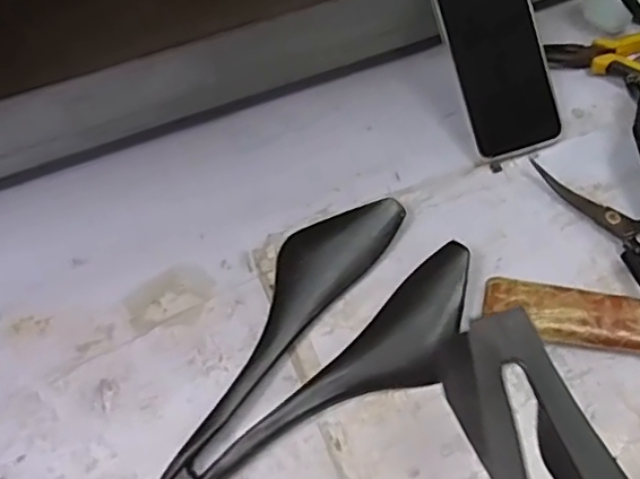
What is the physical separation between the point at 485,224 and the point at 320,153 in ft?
0.477

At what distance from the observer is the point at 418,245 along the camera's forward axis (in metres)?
0.463

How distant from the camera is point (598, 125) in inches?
19.28

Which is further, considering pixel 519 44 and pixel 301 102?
pixel 301 102

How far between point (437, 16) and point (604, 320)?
25.9 cm

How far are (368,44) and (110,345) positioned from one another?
0.955 ft

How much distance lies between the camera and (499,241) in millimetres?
456

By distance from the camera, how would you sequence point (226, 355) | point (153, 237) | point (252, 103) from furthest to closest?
point (252, 103)
point (153, 237)
point (226, 355)

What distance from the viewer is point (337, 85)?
1.773ft

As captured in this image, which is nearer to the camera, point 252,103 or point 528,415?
point 528,415

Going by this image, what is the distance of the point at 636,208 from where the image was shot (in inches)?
17.53

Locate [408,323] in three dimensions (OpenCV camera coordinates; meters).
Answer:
(0.060, 0.055, 0.419)

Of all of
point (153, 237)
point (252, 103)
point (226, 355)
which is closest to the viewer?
point (226, 355)

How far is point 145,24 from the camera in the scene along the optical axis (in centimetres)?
50.1

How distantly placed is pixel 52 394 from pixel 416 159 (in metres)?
0.298

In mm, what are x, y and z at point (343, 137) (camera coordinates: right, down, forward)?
(21, -84, 517)

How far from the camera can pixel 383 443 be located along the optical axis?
400 millimetres

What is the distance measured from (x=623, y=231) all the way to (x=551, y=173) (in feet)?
0.240

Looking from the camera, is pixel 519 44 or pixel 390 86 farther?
pixel 390 86

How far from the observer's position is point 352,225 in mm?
462

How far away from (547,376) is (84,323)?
0.330 metres

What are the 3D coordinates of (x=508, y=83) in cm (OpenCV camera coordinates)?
(14.9, -12.4, 47.5)

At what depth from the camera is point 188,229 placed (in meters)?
0.496
